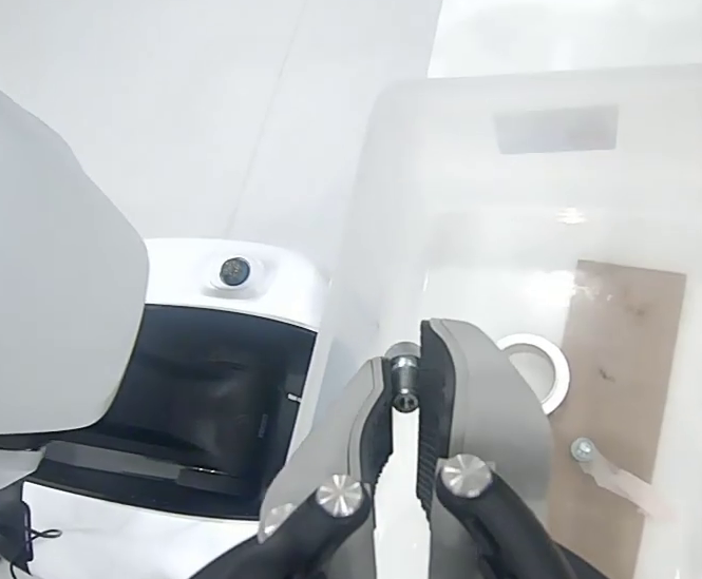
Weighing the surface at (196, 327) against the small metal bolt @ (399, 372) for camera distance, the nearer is the small metal bolt @ (399, 372).
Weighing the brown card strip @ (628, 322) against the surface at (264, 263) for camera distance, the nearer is the brown card strip @ (628, 322).
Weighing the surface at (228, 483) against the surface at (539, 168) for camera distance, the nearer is the surface at (539, 168).
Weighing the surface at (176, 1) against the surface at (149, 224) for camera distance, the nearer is the surface at (149, 224).
